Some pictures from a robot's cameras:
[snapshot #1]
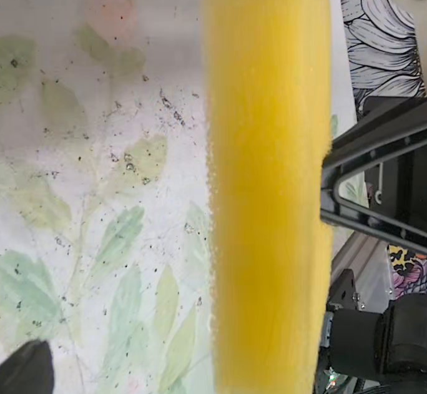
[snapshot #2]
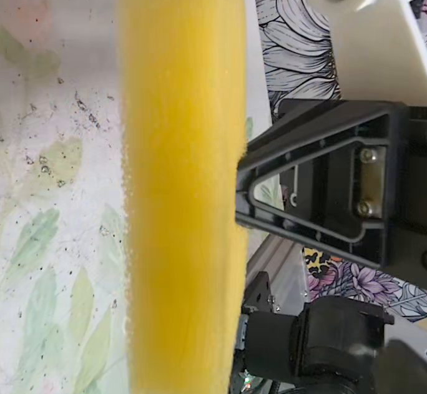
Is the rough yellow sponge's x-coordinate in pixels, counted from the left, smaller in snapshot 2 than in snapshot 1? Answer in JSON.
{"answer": "yes"}
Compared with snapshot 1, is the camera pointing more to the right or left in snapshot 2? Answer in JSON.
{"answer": "right"}
